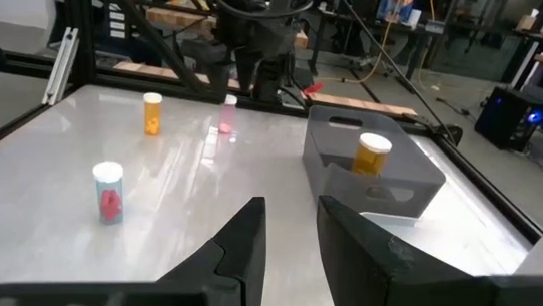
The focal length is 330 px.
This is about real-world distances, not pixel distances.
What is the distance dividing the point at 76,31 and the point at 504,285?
0.697 m

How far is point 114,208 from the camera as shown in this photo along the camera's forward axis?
32.5 centimetres

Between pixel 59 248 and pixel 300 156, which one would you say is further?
pixel 300 156

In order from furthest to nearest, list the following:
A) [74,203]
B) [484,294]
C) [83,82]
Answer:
[83,82], [74,203], [484,294]

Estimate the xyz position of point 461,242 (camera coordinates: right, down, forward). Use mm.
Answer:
(237, 112, 409)

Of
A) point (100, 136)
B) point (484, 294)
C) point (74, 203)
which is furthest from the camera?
point (100, 136)

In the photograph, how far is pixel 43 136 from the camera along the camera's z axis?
0.451 metres

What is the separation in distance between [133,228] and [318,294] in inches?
7.65

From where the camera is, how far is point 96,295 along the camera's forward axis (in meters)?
0.035

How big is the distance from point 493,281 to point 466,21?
481.6cm

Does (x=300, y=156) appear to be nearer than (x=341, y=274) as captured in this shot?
No

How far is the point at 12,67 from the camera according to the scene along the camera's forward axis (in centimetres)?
60.8

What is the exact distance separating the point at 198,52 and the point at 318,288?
30.2 cm

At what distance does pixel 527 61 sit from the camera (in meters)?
3.427

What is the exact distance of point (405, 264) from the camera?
6.3cm

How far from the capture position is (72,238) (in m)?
0.306

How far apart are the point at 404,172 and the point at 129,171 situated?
356mm

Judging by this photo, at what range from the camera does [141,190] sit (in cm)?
38.7

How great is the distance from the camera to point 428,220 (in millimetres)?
438

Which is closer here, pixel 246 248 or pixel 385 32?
pixel 246 248

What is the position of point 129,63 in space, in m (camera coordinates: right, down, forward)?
(-0.328, -0.206, 0.752)

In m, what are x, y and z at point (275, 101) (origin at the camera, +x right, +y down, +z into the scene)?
(0.007, -0.104, 0.670)

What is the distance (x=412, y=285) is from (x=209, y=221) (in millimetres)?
325
